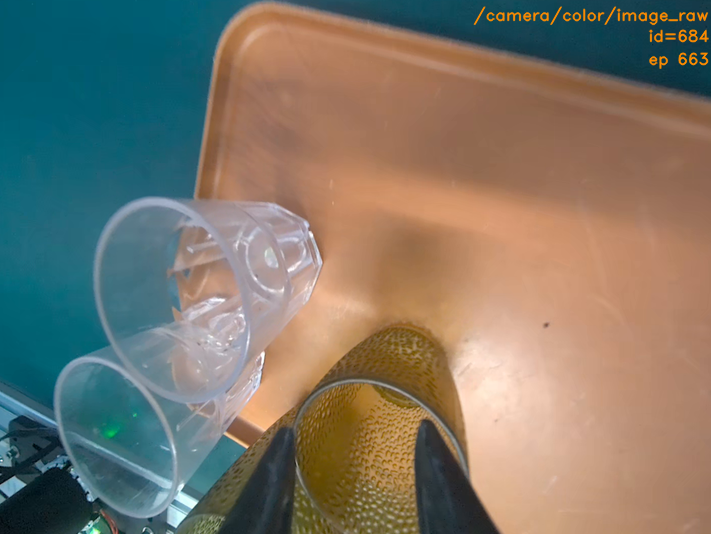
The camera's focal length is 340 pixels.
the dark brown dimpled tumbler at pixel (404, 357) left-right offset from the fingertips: Right: 3 cm
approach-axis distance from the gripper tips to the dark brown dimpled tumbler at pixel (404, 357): 6 cm
